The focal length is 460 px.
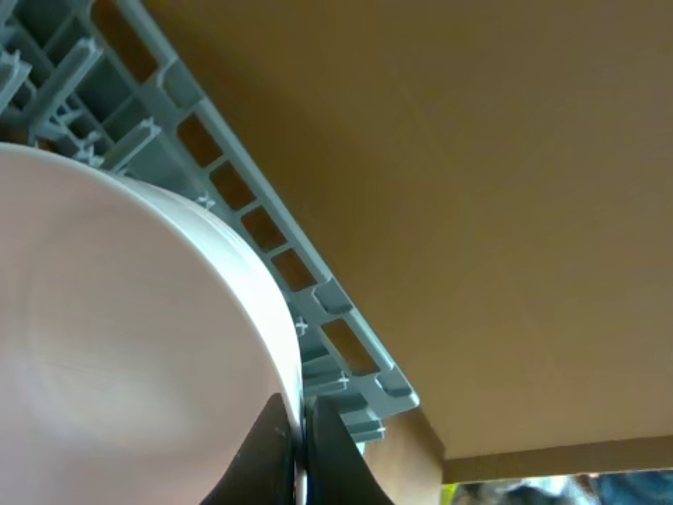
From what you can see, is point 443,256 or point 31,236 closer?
point 31,236

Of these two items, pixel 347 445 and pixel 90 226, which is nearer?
pixel 347 445

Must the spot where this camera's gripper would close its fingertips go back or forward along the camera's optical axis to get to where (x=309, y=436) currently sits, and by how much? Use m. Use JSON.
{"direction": "back", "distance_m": 0.020}

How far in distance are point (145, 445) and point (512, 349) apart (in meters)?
0.42

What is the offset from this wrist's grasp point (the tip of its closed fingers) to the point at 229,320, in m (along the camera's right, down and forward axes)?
(-0.022, -0.014, 0.038)

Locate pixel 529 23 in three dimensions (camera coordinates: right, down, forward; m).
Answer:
(0.125, -0.150, 0.308)

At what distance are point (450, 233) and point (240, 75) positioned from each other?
22.2 centimetres

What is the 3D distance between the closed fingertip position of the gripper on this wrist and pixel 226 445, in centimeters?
5.6

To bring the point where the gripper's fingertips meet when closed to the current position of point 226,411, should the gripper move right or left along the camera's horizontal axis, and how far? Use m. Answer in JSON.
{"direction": "left", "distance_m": 0.025}

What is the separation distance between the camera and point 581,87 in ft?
1.07

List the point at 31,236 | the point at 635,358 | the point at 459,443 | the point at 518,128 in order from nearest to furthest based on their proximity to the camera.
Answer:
the point at 31,236, the point at 518,128, the point at 635,358, the point at 459,443

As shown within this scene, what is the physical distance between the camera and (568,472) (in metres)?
0.55

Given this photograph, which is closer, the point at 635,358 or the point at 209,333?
the point at 209,333

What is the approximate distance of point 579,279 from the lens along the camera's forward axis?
0.41 m

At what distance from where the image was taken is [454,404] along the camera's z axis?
1.813ft

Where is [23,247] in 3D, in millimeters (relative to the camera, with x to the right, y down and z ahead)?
(-90, -1, 122)

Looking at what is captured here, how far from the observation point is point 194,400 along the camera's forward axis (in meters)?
0.14

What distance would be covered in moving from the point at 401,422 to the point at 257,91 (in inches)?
15.65

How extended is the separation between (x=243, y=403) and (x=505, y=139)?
0.30m

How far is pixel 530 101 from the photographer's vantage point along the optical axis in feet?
1.10

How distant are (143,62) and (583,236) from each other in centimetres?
36.5

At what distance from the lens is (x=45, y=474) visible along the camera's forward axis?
12.7cm

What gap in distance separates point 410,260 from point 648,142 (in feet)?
0.65

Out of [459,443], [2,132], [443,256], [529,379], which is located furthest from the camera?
[459,443]

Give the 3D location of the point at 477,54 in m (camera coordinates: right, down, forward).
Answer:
(0.096, -0.137, 0.323)

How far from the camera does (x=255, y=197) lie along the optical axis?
1.109 ft

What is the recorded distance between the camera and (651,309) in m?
0.42
